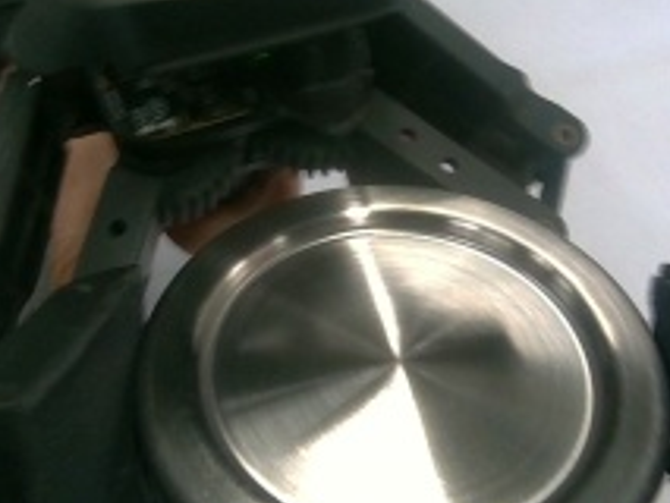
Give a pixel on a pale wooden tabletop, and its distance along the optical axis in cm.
Not visible

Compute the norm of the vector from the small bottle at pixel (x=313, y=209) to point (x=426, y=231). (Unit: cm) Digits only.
Not visible

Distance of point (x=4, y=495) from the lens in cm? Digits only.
6.3

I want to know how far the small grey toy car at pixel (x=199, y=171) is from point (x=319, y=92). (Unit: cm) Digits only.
Small grey toy car not found

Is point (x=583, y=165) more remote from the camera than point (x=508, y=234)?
Yes

